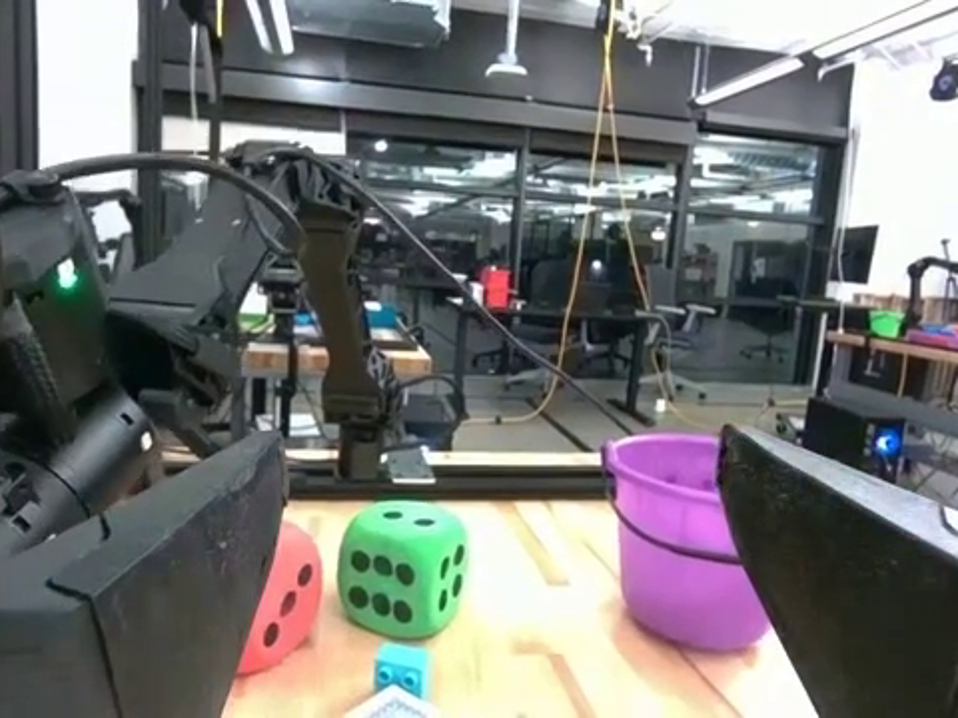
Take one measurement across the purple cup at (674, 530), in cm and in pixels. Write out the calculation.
True size: about 17.5 cm
Edge pixels: (648, 435), (707, 650)
Size in the image = sqrt((707 - 648)^2 + (650 - 435)^2) = 223 px
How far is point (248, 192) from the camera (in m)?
0.37
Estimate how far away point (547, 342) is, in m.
4.30
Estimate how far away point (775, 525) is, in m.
0.09
